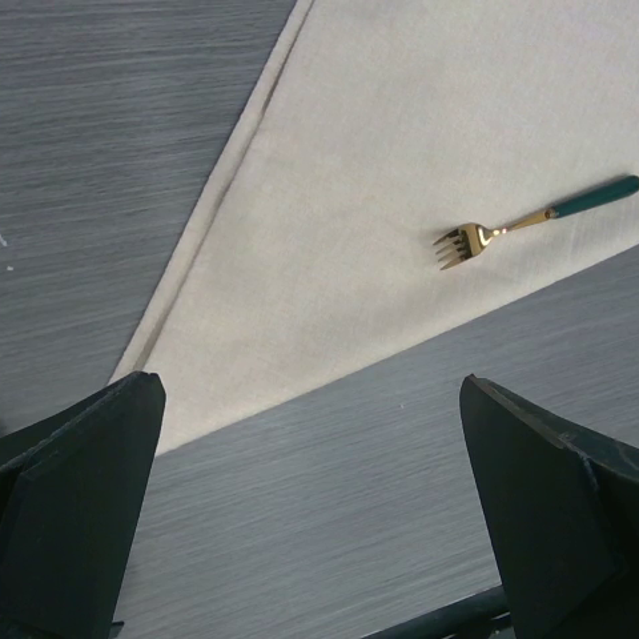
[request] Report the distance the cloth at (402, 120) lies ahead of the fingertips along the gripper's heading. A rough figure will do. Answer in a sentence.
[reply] Along where the gripper points, the separation between its tips and the cloth at (402, 120) is 24 cm.
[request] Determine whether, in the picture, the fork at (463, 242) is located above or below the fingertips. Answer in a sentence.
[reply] In the picture, the fork at (463, 242) is above the fingertips.
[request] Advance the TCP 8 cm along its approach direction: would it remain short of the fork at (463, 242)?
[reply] Yes.
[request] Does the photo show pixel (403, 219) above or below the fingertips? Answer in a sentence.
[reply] Pixel (403, 219) appears above the fingertips in the photo.
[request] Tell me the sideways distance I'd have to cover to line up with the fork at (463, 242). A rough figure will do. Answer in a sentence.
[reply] Relative to the jaws, the side-to-side position of the fork at (463, 242) is 11 cm to the right.
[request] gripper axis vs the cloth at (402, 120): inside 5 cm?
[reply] No.
